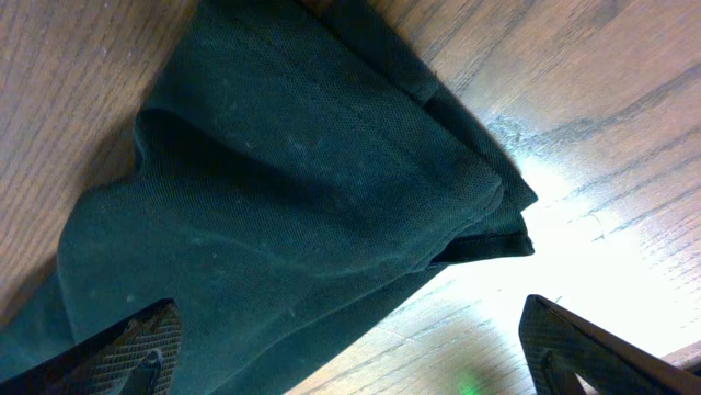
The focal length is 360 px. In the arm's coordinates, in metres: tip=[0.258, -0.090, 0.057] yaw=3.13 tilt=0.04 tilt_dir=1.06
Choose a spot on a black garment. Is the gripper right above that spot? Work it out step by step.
Black garment: pixel (324, 182)
Going straight down, the gripper lands at: (350, 226)
Offset right in the image ≈ -0.010 m
Offset up in the image ≈ 0.015 m
Image right, in the arm's axes = (cos(yaw), sin(yaw)) = (cos(3.13), sin(3.13)) = (-1.000, 0.012)
Image up, in the arm's axes = (-sin(yaw), cos(yaw)) = (-0.012, -1.000)
Move = offset right × image right + offset up × image up = -0.010 × (-1.000, 0.012) + 0.015 × (-0.012, -1.000) = (0.010, -0.015) m
Target = tip + move = (0.258, -0.090) + (0.010, -0.015) = (0.268, -0.105) m
Length of the move = √(0.010² + (-0.015)²) = 0.018 m
Lined up (within 0.02 m)? 0.018 < 0.02, so yes
